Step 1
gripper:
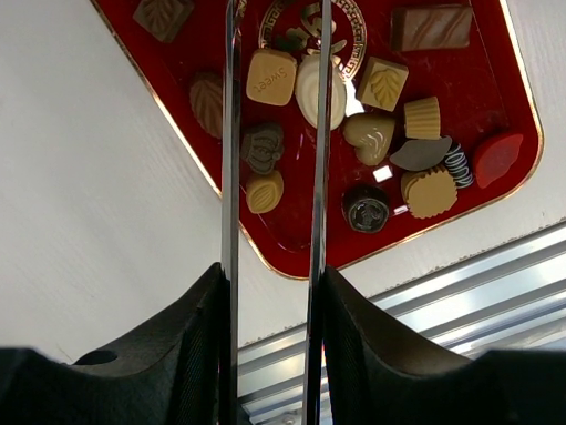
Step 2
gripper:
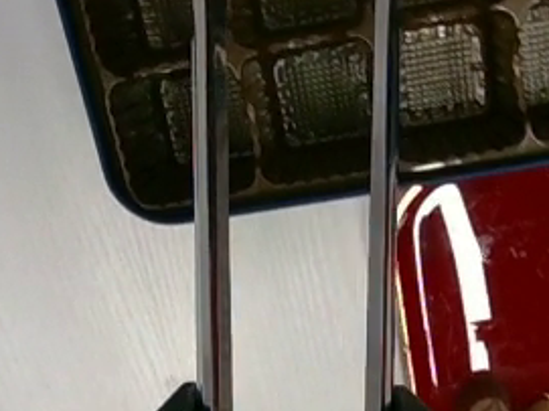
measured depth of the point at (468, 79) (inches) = 11
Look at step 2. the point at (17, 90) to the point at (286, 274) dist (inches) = 5
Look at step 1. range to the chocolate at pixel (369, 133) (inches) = 9
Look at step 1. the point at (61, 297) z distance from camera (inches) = 12
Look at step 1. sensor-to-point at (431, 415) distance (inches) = 2
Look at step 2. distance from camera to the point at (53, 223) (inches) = 13
